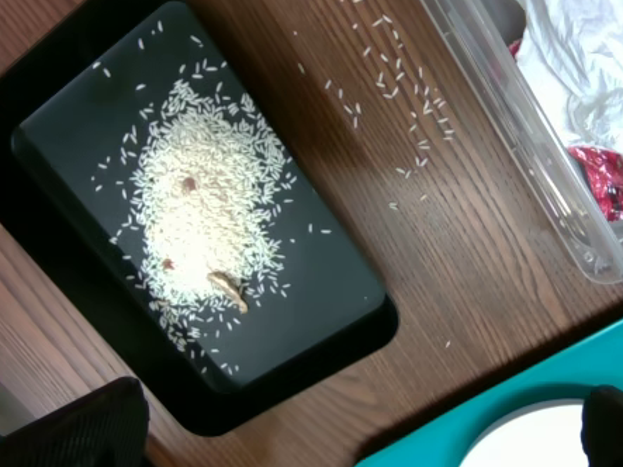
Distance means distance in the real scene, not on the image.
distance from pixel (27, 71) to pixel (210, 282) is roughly 0.17m
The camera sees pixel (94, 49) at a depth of 0.31m.
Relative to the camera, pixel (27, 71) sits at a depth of 0.30m.
